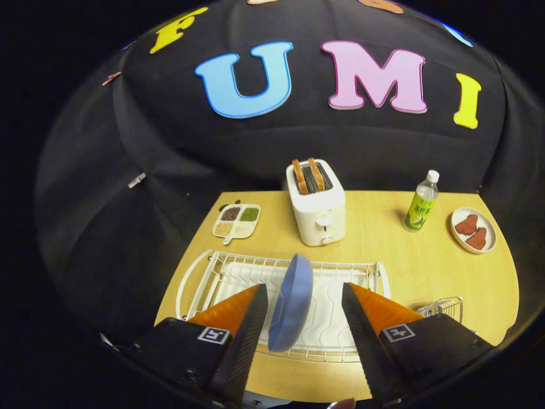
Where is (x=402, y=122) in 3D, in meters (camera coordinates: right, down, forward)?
(0.402, -0.317, 0.440)

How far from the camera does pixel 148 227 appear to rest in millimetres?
715

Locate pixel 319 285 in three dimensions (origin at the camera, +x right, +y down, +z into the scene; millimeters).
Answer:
(95, 201, 358)

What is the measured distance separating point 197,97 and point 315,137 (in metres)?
0.45

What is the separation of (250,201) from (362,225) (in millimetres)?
394

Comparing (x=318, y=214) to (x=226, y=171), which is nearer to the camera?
(x=318, y=214)

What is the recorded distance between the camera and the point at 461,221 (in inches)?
13.63

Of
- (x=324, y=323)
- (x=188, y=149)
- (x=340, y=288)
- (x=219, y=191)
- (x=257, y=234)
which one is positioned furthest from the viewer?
(x=219, y=191)

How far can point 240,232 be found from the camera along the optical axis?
537 millimetres

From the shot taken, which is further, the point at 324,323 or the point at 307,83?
the point at 307,83

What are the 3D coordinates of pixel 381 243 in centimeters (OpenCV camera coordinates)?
(28.0, 11.6, 41.3)

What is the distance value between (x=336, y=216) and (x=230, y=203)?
1.402 ft

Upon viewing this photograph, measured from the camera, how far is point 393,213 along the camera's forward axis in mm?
478

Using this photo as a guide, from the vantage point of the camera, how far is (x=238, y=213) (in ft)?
1.98

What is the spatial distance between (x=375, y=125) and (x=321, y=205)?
1.252ft

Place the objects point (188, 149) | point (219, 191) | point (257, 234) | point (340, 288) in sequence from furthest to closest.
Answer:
point (219, 191) > point (188, 149) > point (257, 234) > point (340, 288)

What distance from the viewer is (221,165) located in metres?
0.71

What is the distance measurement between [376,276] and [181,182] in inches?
32.62

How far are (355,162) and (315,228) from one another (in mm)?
351

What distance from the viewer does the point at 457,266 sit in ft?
0.89

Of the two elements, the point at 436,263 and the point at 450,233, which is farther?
the point at 450,233

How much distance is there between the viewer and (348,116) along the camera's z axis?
1.575ft

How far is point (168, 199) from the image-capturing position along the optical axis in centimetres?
78.6
